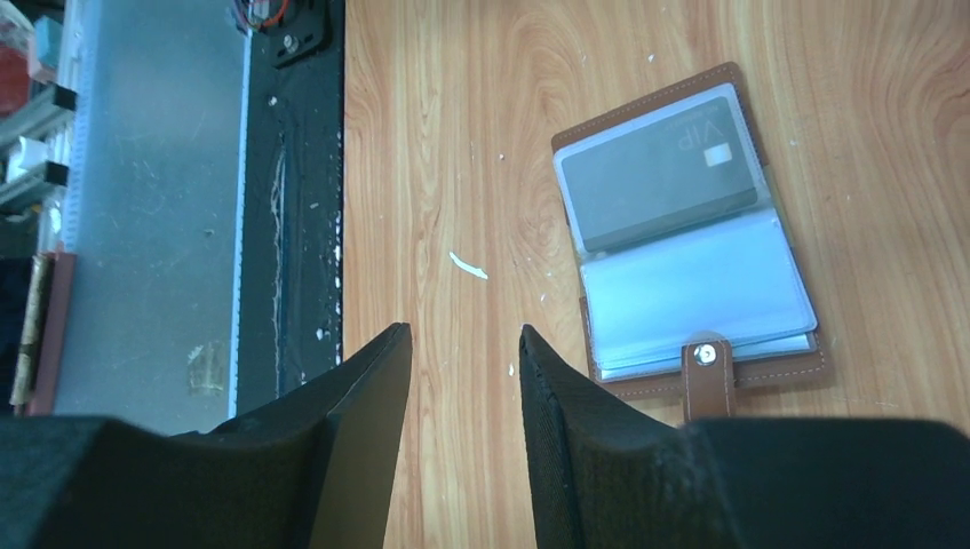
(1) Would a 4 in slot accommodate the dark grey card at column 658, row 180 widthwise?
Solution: Yep
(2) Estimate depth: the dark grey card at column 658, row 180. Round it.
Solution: 25 cm
